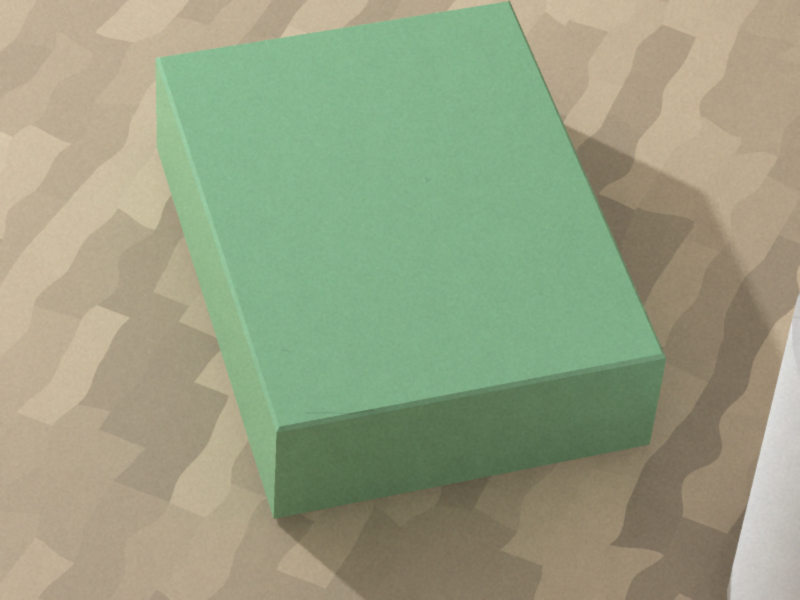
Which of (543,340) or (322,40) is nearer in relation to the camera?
(543,340)

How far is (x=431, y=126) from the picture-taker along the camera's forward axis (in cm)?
65.5

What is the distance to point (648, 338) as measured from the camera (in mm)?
618

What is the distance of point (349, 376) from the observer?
607 mm

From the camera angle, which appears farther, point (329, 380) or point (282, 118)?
point (282, 118)

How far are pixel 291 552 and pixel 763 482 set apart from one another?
4.13 inches

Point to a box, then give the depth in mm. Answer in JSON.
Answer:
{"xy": [402, 258], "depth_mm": 629}

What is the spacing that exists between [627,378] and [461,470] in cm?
4.1

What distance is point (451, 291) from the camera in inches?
24.53

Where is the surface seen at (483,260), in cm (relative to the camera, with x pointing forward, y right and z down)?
(62.9, 1.8, -0.9)

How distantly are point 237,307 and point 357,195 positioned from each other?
4.1 cm

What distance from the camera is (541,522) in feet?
2.047

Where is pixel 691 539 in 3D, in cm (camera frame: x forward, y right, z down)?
(62.3, 6.2, 5.1)

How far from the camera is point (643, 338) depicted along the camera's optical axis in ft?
2.026

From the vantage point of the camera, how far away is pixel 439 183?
0.643 metres

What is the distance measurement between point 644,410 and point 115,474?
0.114 meters

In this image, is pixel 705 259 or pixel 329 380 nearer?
pixel 329 380

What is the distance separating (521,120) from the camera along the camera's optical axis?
2.156ft
